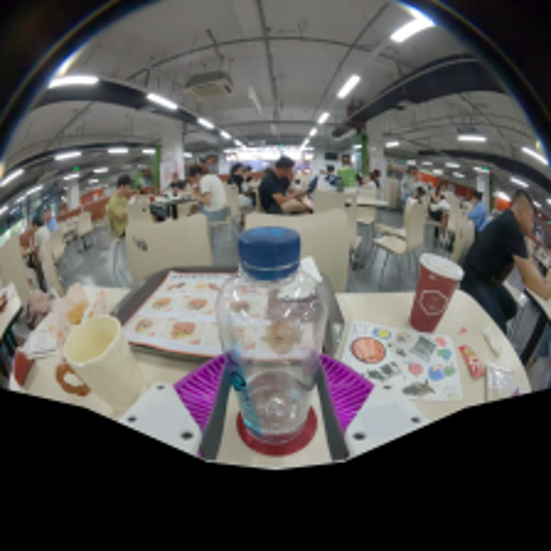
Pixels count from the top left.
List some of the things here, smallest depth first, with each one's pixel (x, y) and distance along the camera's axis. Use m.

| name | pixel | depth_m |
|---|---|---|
| sticker sheet | [424, 367] | 0.242 |
| dark red paper cup | [439, 276] | 0.258 |
| sticker sheet | [180, 316] | 0.363 |
| beige chair | [323, 237] | 0.657 |
| beige chair | [183, 242] | 0.659 |
| beige chair | [323, 200] | 1.496 |
| beige chair | [399, 247] | 1.680 |
| beige chair | [136, 212] | 1.710 |

